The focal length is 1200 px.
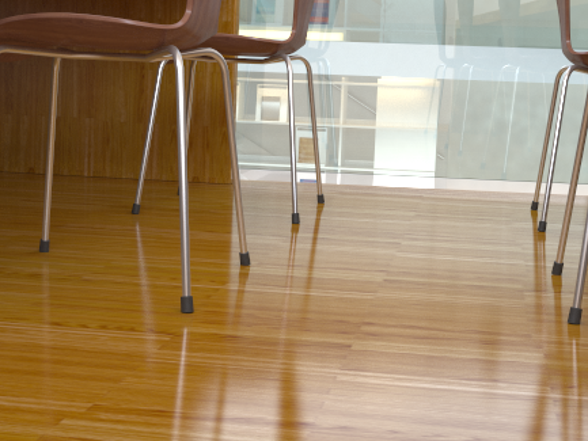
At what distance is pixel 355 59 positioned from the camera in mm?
3426

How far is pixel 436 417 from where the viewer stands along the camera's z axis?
121cm

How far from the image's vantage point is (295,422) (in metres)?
1.18

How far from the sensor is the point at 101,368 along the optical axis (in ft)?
4.42

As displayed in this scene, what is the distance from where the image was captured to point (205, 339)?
59.2 inches

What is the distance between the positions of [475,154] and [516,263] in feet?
4.20

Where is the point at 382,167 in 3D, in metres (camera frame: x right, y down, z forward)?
(0.25, -0.15, 3.46)

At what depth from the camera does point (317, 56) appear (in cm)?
343

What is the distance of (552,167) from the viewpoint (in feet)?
8.66

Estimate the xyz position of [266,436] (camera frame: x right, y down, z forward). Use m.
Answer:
(-0.03, 0.20, 1.13)

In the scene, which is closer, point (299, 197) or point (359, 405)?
point (359, 405)

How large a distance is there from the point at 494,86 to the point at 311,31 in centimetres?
54

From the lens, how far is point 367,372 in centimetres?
138

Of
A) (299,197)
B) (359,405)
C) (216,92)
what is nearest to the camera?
(359,405)

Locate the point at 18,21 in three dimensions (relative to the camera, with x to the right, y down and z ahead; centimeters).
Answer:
(-39, -28, 167)

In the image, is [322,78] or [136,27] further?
[322,78]

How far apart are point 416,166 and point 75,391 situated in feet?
7.54

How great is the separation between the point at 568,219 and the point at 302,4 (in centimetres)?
91

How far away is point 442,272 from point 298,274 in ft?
0.85

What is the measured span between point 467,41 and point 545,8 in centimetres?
23

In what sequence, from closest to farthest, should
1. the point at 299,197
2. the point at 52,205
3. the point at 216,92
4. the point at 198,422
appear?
the point at 198,422, the point at 52,205, the point at 299,197, the point at 216,92

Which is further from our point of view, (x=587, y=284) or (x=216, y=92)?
(x=216, y=92)

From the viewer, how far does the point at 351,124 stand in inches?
136
